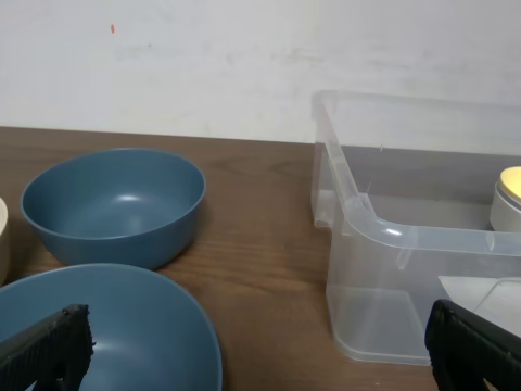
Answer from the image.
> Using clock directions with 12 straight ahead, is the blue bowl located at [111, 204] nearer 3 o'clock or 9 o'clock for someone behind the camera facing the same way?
9 o'clock
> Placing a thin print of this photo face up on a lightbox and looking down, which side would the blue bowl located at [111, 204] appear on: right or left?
left
